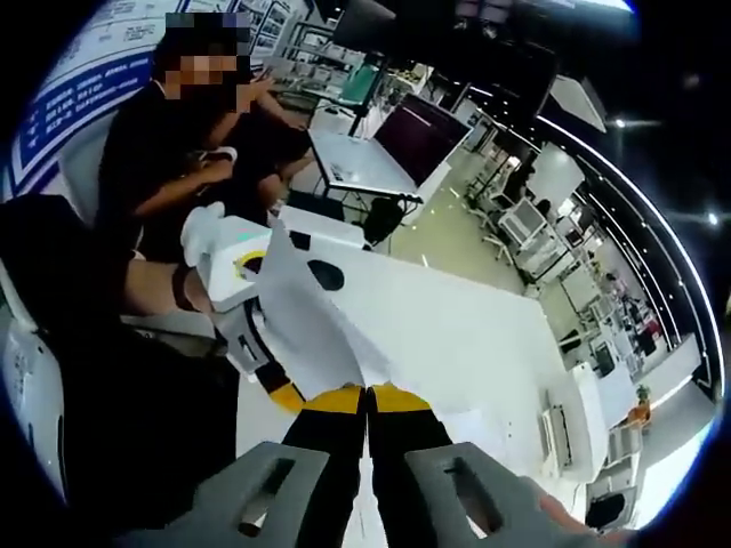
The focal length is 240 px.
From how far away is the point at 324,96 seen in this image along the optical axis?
1.025 metres

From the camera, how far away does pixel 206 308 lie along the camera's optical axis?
223 millimetres

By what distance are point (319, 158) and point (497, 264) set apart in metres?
3.067

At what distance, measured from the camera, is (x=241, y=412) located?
0.896ft

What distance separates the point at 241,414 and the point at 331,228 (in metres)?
0.460

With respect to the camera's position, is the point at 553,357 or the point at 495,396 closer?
the point at 495,396

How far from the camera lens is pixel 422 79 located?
2.214m

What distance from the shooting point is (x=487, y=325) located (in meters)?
0.639

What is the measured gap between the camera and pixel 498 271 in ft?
9.229

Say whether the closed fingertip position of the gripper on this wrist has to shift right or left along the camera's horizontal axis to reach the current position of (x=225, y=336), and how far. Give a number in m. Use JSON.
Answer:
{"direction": "left", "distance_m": 0.132}

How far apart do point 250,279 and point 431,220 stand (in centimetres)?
284.1

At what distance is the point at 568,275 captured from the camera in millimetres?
3919

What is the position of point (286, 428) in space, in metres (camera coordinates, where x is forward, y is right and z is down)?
(0.287, -0.117, 0.222)

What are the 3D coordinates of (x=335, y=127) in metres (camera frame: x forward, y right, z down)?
(1.459, -0.217, -1.062)

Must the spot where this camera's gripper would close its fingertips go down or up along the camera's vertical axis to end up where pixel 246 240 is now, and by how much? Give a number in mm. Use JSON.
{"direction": "up", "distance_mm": 82}

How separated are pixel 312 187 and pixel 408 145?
1.262 m

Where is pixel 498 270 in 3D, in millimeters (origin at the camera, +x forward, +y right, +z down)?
(2830, 1744, -94)

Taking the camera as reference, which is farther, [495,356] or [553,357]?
[553,357]

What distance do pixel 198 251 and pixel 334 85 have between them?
14.730ft

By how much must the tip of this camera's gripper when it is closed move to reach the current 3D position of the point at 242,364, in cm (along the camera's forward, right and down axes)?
(4.8, -11.6, 1.9)

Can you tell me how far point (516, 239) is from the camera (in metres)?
2.495

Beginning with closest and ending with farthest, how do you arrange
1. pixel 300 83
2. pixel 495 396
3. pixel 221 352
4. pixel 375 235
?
1. pixel 221 352
2. pixel 495 396
3. pixel 375 235
4. pixel 300 83

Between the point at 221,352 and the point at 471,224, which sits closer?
the point at 221,352

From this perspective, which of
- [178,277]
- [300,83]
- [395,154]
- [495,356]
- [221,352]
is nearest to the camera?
[178,277]

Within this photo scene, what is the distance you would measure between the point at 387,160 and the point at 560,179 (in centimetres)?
605.3

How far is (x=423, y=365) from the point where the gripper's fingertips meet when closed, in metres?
0.374

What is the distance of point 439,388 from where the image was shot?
0.441 metres
